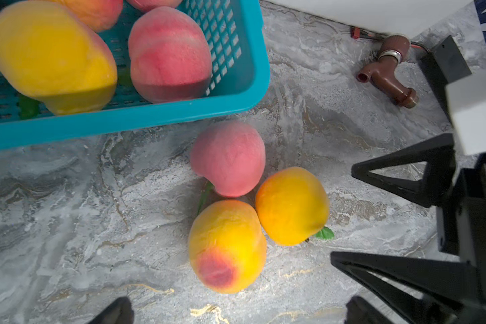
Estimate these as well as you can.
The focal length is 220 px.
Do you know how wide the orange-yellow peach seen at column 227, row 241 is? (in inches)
2.8 inches
